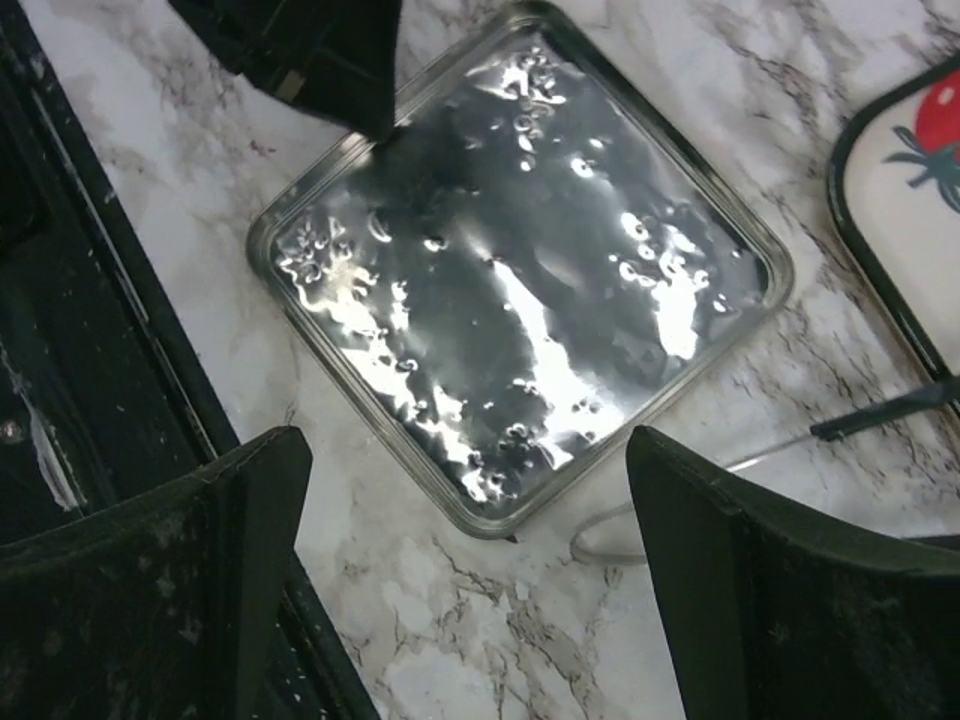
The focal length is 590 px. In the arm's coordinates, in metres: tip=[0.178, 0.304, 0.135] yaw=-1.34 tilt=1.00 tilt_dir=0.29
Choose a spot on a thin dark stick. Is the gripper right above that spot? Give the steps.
Thin dark stick: at (885, 410)
Where the gripper would land: (498, 441)
Gap right in the image ≈ 0.152 m
Gap up in the image ≈ 0.009 m
Image right, in the arm's axes = (cos(yaw), sin(yaw)) = (cos(-1.34), sin(-1.34)) = (0.229, -0.973)
Image up, in the arm's axes = (-sin(yaw), cos(yaw)) = (0.973, 0.229)
Move = gap right · image right + gap up · image up = 0.152 · (0.229, -0.973) + 0.009 · (0.973, 0.229) = (0.044, -0.146) m
New position = tip + move = (0.178, 0.304) + (0.044, -0.146) = (0.222, 0.158) m
Distance to move = √(0.044² + (-0.146)²) = 0.152 m
Lined up (within 0.02 m)? 0.152 ≥ 0.02, so no
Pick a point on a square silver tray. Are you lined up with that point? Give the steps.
Square silver tray: at (518, 276)
Where the gripper would land: (498, 441)
Gap right in the image ≈ 0.011 m
Gap up in the image ≈ 0.074 m
Image right, in the arm's axes = (cos(yaw), sin(yaw)) = (cos(-1.34), sin(-1.34)) = (0.229, -0.973)
Image up, in the arm's axes = (-sin(yaw), cos(yaw)) = (0.973, 0.229)
Move = gap right · image right + gap up · image up = 0.011 · (0.229, -0.973) + 0.074 · (0.973, 0.229) = (0.075, 0.006) m
New position = tip + move = (0.178, 0.304) + (0.075, 0.006) = (0.253, 0.310) m
Distance to move = √(0.075² + 0.006²) = 0.075 m
Lined up (within 0.02 m)? 0.075 ≥ 0.02, so no
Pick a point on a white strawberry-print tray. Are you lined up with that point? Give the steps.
White strawberry-print tray: at (908, 225)
Where the gripper would land: (498, 441)
Gap right in the image ≈ 0.181 m
Gap up in the image ≈ 0.090 m
Image right, in the arm's axes = (cos(yaw), sin(yaw)) = (cos(-1.34), sin(-1.34)) = (0.229, -0.973)
Image up, in the arm's axes = (-sin(yaw), cos(yaw)) = (0.973, 0.229)
Move = gap right · image right + gap up · image up = 0.181 · (0.229, -0.973) + 0.090 · (0.973, 0.229) = (0.129, -0.156) m
New position = tip + move = (0.178, 0.304) + (0.129, -0.156) = (0.307, 0.148) m
Distance to move = √(0.129² + (-0.156)²) = 0.202 m
Lined up (within 0.02 m)? 0.202 ≥ 0.02, so no
